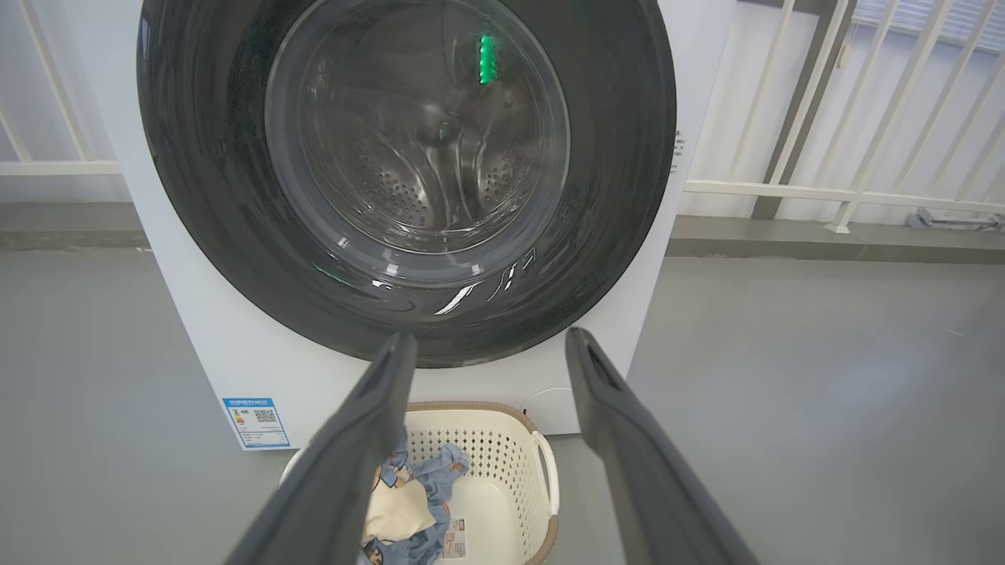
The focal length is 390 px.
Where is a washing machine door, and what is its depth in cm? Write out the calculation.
Position in the image: (205, 196)
Edges: (162, 184), (665, 184)
Span in the image = 665 - 162 = 503 px
Physical span ≈ 45.7 cm
Distance = focal length · physical span / span in the image = 390 · 45.7 / 503 = 35.4 cm
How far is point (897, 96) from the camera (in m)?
1.086
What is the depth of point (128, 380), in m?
0.665
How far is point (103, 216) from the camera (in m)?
1.051
